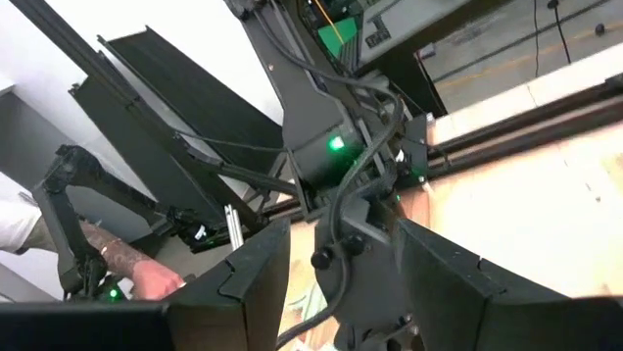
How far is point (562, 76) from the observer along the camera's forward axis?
52.6cm

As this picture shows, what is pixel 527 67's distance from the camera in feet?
7.451

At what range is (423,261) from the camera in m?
0.081

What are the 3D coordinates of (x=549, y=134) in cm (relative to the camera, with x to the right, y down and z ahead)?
(34.1, -5.8, 44.4)

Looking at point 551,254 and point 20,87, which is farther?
point 20,87

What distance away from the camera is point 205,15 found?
310.1cm

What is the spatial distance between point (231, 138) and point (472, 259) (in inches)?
122.16

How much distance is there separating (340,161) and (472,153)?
1.099 ft

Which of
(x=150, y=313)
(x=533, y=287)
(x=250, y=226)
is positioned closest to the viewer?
(x=150, y=313)

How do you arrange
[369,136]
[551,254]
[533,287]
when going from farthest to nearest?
[551,254]
[369,136]
[533,287]

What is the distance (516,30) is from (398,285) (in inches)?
132.96

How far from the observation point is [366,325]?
23.8cm

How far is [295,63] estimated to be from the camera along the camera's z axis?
300 mm

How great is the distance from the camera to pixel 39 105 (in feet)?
9.910

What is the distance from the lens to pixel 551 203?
0.379 m

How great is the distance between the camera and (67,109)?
3.016 m

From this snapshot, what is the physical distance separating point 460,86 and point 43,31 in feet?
9.012

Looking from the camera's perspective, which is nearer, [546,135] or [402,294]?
[402,294]

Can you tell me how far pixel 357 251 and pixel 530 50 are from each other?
292.5 centimetres

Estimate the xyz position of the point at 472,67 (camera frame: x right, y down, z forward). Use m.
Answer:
(1.425, -0.958, 2.754)

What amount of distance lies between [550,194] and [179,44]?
3486mm

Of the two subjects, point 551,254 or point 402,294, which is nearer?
point 402,294

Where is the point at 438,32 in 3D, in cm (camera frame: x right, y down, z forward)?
(30.8, -34.6, 75.7)
